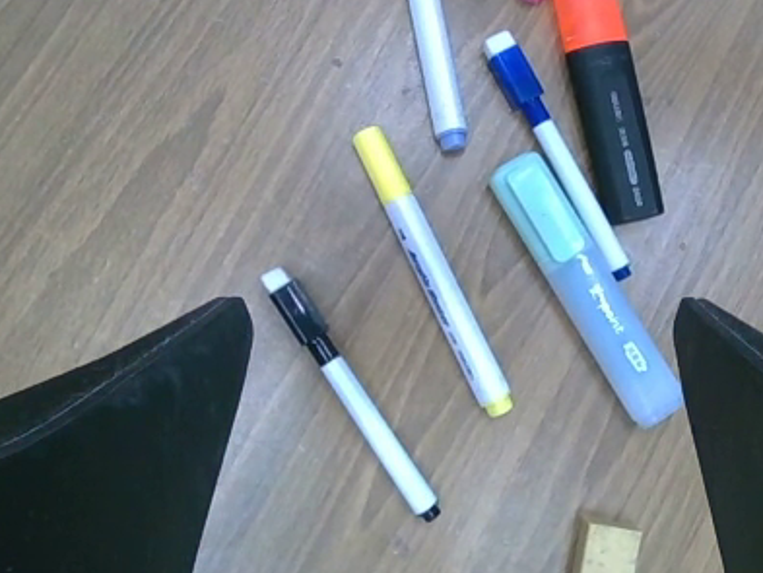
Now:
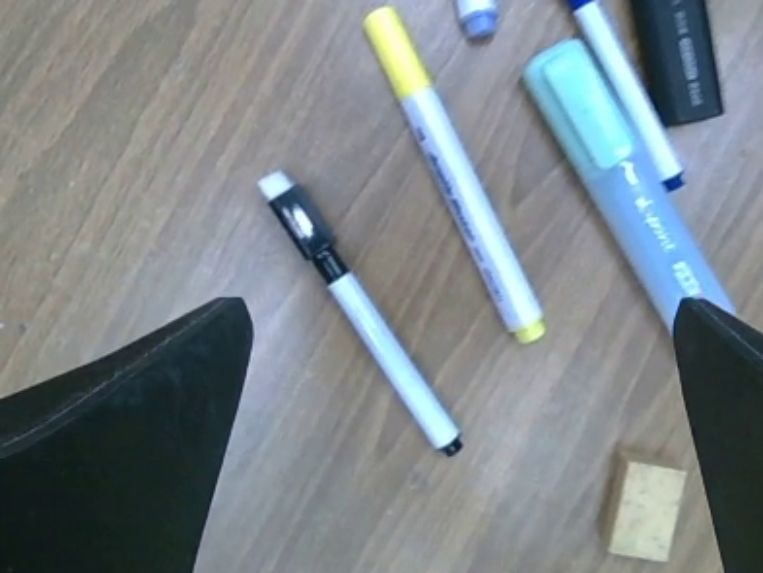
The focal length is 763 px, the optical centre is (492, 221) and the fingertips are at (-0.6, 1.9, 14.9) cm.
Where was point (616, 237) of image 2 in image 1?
[573, 322]
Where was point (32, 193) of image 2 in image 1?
[60, 289]
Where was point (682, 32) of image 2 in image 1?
[625, 144]
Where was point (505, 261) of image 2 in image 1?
[476, 344]
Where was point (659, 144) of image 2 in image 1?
[608, 240]
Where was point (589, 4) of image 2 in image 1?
[545, 122]
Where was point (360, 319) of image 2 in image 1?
[348, 397]
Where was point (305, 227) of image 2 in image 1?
[301, 316]
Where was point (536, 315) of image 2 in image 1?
[504, 392]
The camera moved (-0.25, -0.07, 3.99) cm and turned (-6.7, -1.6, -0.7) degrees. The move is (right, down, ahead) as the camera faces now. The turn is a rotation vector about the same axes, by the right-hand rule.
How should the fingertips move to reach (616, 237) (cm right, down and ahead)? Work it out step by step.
In image 1: (573, 322)
Lens distortion: small
Without the rotation = (573, 322) rotated by (6.7, 1.6, 0.7) degrees = (593, 233)
Disparity in x = 593 - 616 = -23 px
Pixels from centre = 593 - 492 = 101 px
Depth = (focal length * move right - pixels from centre * move ahead) / disparity = (763 * (-0.25) - 101 * 3.99) / (-23) = (-190.75 - 402.99) / (-23) = -593.74 / (-23) = 25.8 cm
Right of the camera = (x - centre x) * depth / focal length = (616 - 492) * 25.8 / 763 = 4.2 cm
Down from the camera = (y - centre y) * depth / focal length = (237 - 221) * 25.8 / 763 = 0.5 cm
Offset = (right, down, depth) - fingertips = (4.2, 0.5, 25.8) - (-0.6, 1.9, 14.9) = (4.8, -1.4, 10.9) cm
If I closed now, would that point be between the fingertips? no
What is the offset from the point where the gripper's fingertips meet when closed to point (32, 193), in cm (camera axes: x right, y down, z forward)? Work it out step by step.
In image 1: (60, 289)
Lens distortion: small
Without the rotation = (60, 289) rotated by (6.7, 1.6, 0.7) degrees = (89, 194)
Disparity in x = 89 - 32 = 57 px
Pixels from centre = 89 - 492 = -403 px
Depth = (focal length * move right - pixels from centre * move ahead) / disparity = (763 * (-0.25) - (-403) * 3.99) / 57 = (-190.75 - (-1607.97)) / 57 = 1417.22 / 57 = 24.9 cm
Right of the camera ≈ -15.2 cm
Down from the camera ≈ -0.9 cm
Offset = (right, down, depth) - fingertips = (-15.2, -0.9, 24.9) - (-0.6, 1.9, 14.9) = (-14.6, -2.8, 10.0) cm
If I closed now, would that point be between the fingertips? no
